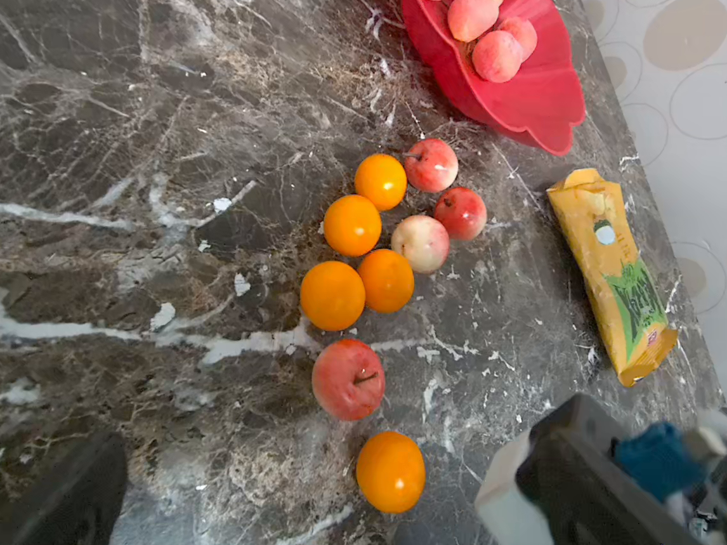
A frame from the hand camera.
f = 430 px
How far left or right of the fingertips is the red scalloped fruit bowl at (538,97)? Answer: right by 8.2 in
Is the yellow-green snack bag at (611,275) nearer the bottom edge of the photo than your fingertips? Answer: no
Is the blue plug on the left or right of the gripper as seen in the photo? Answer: right
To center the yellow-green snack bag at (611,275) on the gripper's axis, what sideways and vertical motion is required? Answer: right by 10.6 in, down by 5.8 in
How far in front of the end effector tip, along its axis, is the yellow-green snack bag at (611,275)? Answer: ~10.9 in
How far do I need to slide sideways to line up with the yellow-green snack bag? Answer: right by 10.6 in
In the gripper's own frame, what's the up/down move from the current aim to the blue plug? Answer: down by 0.9 in
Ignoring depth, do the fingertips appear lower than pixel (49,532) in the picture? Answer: no
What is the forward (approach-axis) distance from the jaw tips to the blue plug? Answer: ~0.6 in
